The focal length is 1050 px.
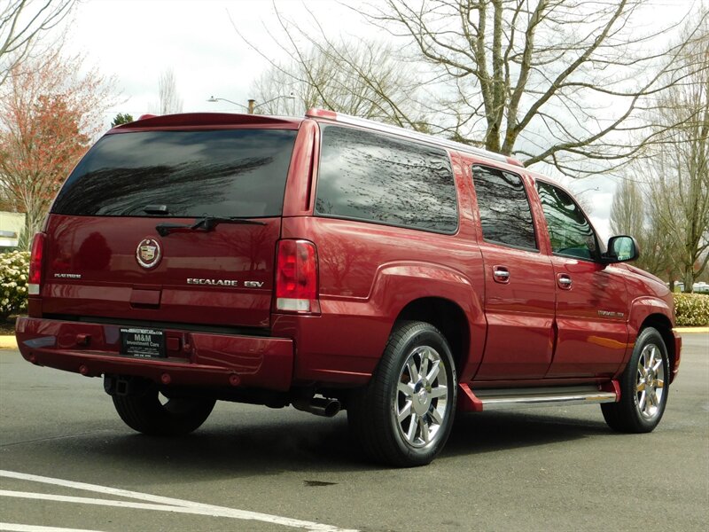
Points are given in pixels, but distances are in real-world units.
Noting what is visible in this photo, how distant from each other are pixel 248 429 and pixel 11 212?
126 feet

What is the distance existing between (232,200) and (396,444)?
1.66 metres

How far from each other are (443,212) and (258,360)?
5.80 feet

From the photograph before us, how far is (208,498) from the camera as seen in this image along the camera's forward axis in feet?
16.6

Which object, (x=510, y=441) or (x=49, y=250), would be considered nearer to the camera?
(x=49, y=250)

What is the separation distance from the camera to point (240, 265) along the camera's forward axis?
5.56 metres

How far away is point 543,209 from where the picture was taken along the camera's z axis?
7.71 meters

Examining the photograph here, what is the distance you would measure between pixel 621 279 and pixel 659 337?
33.5 inches

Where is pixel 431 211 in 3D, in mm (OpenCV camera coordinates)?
(471, -335, 6477)

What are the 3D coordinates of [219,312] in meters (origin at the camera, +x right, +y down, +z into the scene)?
(-0.71, 0.25, 5.57)

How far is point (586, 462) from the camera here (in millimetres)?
6871

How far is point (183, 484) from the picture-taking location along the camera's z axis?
212 inches

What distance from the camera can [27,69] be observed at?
2844 cm

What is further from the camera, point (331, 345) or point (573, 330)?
point (573, 330)

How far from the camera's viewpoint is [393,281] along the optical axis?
5918 millimetres

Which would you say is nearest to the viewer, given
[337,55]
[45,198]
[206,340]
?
[206,340]

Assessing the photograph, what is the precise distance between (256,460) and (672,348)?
435cm

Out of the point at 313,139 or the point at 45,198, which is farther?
the point at 45,198

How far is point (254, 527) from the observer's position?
4520mm

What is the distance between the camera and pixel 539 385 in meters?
7.56

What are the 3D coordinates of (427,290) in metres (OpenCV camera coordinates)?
(0.43, 0.14, 6.16)

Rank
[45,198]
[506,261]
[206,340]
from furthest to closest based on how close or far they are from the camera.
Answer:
[45,198]
[506,261]
[206,340]

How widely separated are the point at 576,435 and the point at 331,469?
293cm
